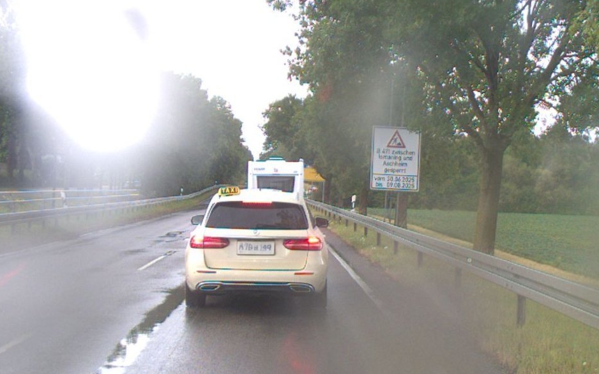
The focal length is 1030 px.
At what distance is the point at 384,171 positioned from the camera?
139ft

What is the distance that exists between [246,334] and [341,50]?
14.6m

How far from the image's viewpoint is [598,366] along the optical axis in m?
8.79

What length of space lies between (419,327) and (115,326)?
3.44m

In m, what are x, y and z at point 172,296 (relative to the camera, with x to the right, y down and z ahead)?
(-1.50, 1.23, 12.18)

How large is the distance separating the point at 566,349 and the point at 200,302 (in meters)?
4.54

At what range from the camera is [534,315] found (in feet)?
38.9

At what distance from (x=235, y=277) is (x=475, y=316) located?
2.87m

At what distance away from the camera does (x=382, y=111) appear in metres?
44.1

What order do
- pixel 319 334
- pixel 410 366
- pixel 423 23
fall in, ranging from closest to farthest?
pixel 410 366 < pixel 319 334 < pixel 423 23

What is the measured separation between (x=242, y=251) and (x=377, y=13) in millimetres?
16129

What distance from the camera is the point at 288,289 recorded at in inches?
488

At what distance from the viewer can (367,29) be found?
25195mm

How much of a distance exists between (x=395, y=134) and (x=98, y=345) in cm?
3298

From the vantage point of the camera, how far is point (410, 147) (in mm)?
42354

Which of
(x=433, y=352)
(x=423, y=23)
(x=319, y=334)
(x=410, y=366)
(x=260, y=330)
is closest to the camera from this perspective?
(x=410, y=366)

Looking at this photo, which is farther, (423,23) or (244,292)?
(423,23)

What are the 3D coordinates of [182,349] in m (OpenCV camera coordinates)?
(-1.13, 1.50, 9.99)

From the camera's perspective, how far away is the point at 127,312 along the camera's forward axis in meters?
12.8

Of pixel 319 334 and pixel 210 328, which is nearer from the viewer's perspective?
pixel 210 328

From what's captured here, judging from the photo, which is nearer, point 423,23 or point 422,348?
point 422,348

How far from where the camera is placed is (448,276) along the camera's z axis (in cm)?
1747

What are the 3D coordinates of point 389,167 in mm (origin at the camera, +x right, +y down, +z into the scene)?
(3733, -757, 42357)
